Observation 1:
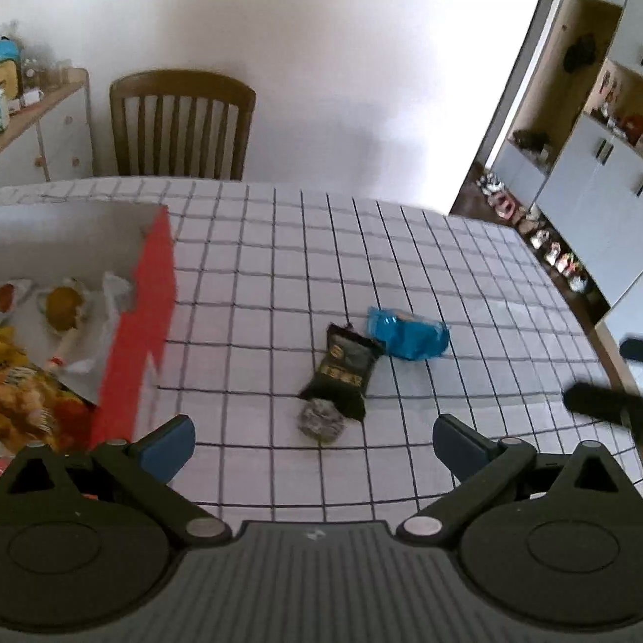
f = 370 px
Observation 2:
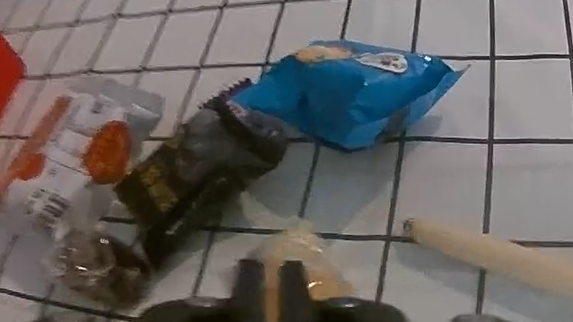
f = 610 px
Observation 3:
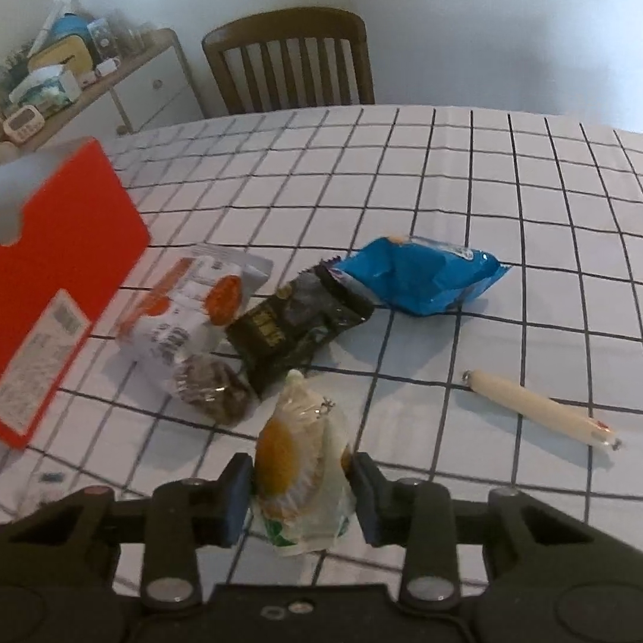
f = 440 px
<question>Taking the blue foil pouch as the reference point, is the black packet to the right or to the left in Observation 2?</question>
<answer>Left.</answer>
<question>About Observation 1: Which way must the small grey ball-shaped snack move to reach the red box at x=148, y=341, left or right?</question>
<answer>Left.</answer>
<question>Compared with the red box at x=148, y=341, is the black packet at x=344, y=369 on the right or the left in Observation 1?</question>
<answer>Right.</answer>
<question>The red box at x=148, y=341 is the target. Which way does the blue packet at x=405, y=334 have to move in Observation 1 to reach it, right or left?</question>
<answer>Left.</answer>
